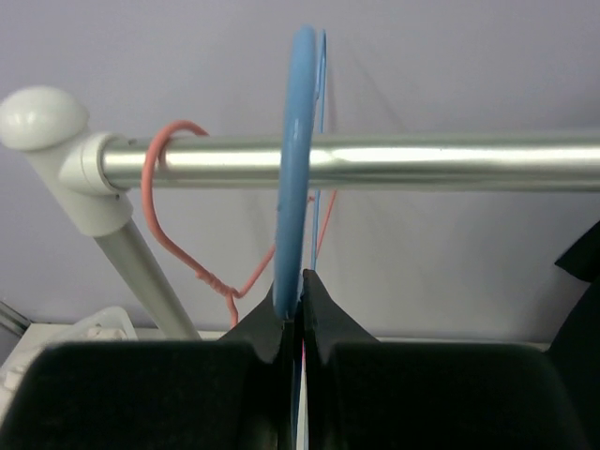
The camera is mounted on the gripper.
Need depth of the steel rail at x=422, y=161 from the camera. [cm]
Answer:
11.8 centimeters
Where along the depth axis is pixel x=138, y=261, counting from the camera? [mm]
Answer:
191 millimeters
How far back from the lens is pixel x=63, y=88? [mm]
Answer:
358 millimeters
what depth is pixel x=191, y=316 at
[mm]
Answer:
679 millimeters
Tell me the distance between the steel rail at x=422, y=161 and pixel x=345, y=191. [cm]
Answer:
29.6 centimeters
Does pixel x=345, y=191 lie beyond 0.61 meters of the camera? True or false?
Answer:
false
